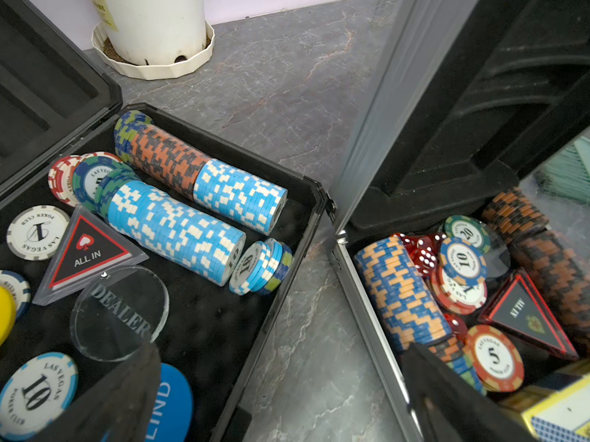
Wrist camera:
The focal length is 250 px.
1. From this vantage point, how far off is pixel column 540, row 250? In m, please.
0.225 meters
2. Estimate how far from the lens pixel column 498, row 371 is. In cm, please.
18.3 centimeters
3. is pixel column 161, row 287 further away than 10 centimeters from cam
Yep
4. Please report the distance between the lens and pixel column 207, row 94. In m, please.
0.324 meters
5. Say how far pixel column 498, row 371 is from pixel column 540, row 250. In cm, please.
10.7 centimeters
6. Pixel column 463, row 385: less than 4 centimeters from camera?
Nope
